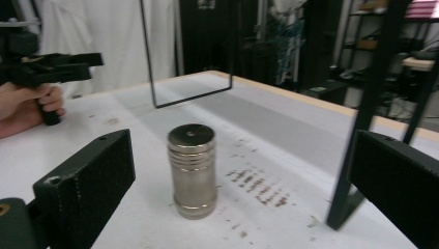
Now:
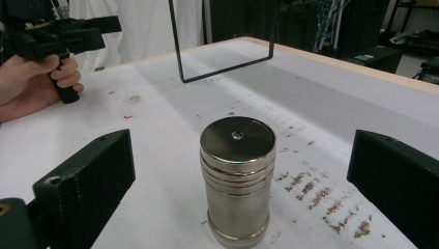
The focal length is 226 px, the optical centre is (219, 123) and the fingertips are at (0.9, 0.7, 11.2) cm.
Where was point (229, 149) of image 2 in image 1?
[186, 140]
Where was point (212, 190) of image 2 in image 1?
[175, 170]
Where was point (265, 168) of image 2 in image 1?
[208, 151]
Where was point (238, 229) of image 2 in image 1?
[194, 200]
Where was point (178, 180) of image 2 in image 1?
[151, 179]
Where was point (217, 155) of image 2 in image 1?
[179, 144]
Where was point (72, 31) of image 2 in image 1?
[66, 65]
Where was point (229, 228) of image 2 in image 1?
[188, 200]
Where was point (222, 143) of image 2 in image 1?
[181, 137]
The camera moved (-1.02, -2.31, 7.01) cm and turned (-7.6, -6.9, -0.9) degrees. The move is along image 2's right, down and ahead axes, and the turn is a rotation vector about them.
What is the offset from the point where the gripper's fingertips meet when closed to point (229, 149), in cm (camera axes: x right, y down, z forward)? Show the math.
Same point in image 1: (186, 140)
Lens distortion: small
With the camera's turn undone = (186, 140) rotated by (7.6, 6.9, 0.9) degrees = (213, 110)
Parallax in y = 110 - 149 = -39 px
Pixels from centre = 110 - 123 = -13 px
Depth = (focal length × move down - pixels from centre × move ahead) / parallax = (226 × (-2.31) - (-13) × 7.01) / (-39) = (-522.06 - (-91.13)) / (-39) = -430.93 / (-39) = 11.0 cm
Right of the camera = (x - centre x) × depth / focal length = (229 - 219) × 11.0 / 226 = 0.5 cm
Down from the camera = (y - centre y) × depth / focal length = (149 - 123) × 11.0 / 226 = 1.3 cm
Offset = (right, down, depth) - fingertips = (0.5, 1.3, 11.0) - (0.9, 0.7, 11.2) = (-0.4, 0.6, -0.2) cm
If I closed now, would that point be between the fingertips? yes
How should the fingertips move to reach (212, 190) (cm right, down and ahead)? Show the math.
Same point in image 1: (175, 170)
Lens distortion: small
With the camera's turn undone = (175, 170) rotated by (7.6, 6.9, 0.9) degrees = (203, 138)
Parallax in y = 138 - 190 = -52 px
Pixels from centre = 138 - 123 = 15 px
Depth = (focal length × move down - pixels from centre × move ahead) / parallax = (226 × (-2.31) - 15 × 7.01) / (-52) = (-522.06 - 105.15) / (-52) = -627.21 / (-52) = 12.1 cm
Right of the camera = (x - centre x) × depth / focal length = (212 - 219) × 12.1 / 226 = -0.4 cm
Down from the camera = (y - centre y) × depth / focal length = (190 - 123) × 12.1 / 226 = 3.6 cm
Offset = (right, down, depth) - fingertips = (-0.4, 3.6, 12.1) - (0.9, 0.7, 11.2) = (-1.3, 2.9, 0.9) cm
If I closed now, would that point be between the fingertips? no
